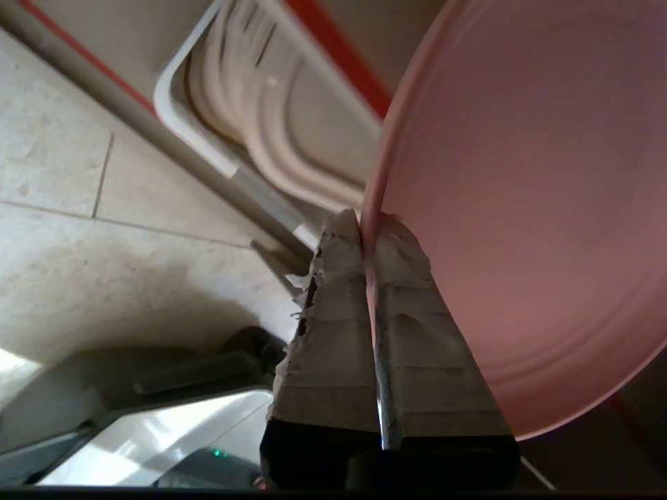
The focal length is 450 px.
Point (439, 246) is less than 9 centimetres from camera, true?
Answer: no
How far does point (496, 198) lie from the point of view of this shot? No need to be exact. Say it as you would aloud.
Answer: eighteen centimetres
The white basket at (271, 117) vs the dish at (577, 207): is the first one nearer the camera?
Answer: no
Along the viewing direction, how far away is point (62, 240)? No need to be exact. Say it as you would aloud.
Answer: fifty-seven centimetres
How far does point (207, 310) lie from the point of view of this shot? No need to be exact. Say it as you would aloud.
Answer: seventy-one centimetres
